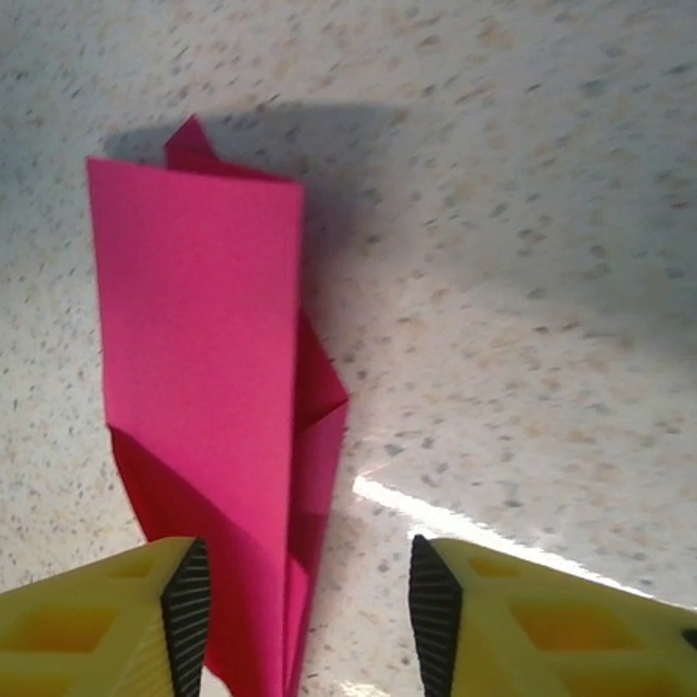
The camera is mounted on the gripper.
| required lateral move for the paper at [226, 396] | left |
